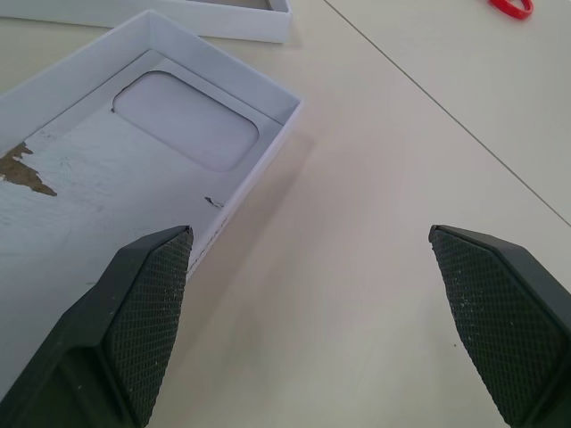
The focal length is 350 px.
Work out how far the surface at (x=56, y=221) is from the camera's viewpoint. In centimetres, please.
15 centimetres
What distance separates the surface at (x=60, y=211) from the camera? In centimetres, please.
15 centimetres
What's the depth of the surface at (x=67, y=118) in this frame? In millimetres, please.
172 millimetres
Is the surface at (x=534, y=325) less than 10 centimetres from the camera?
Yes
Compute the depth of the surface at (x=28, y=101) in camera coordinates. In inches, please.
6 inches
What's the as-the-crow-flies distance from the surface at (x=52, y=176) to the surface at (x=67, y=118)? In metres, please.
0.04 metres
